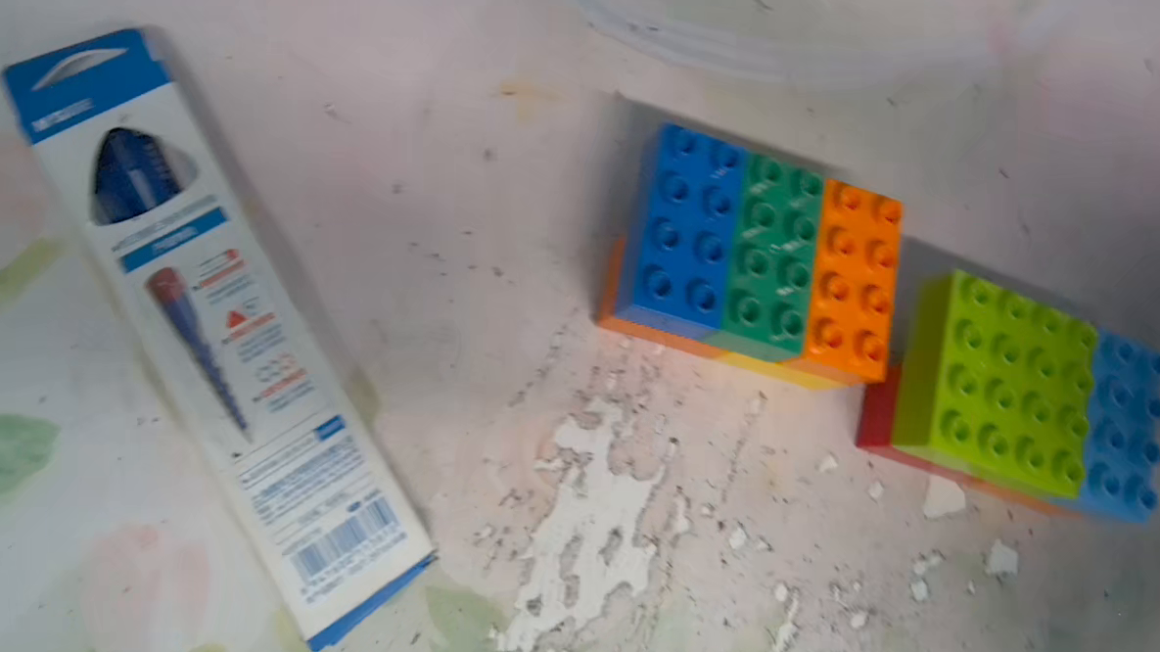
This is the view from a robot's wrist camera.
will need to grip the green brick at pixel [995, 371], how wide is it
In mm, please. About 68 millimeters.
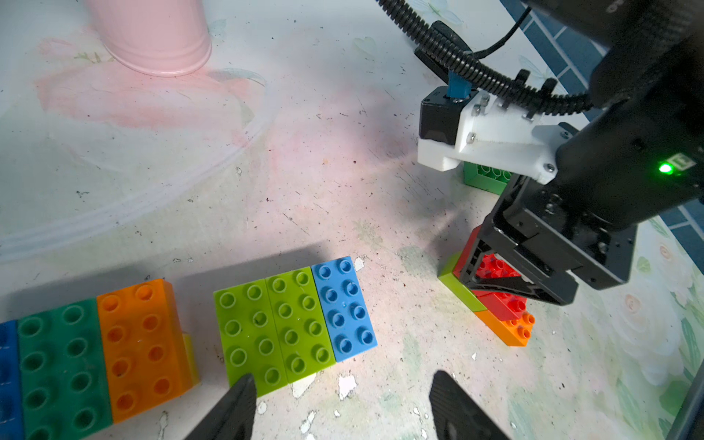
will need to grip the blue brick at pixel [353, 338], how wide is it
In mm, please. About 30 millimeters.
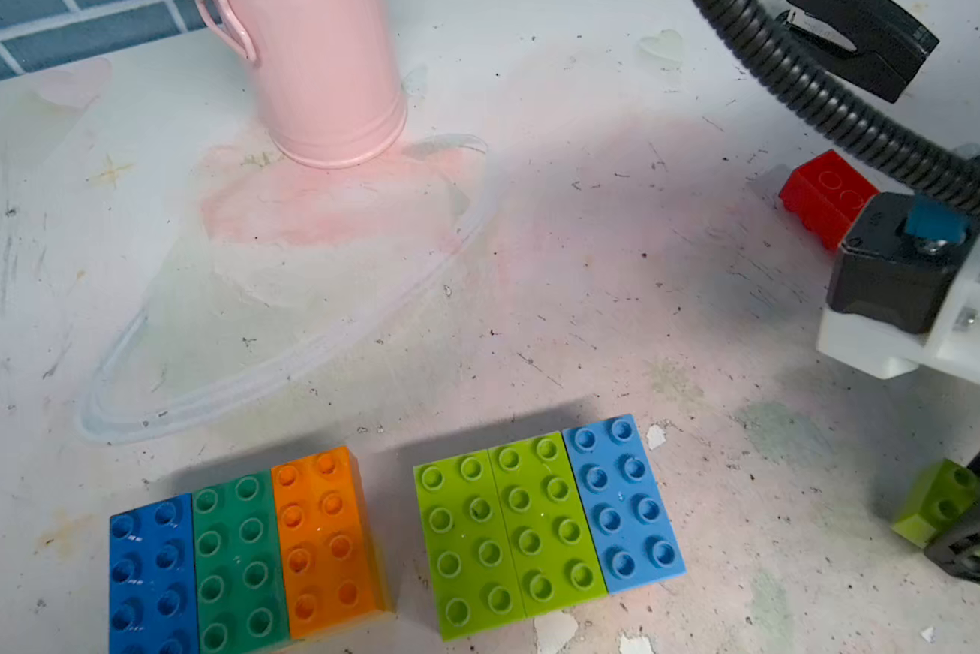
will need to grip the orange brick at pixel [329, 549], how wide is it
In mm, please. About 34 millimeters.
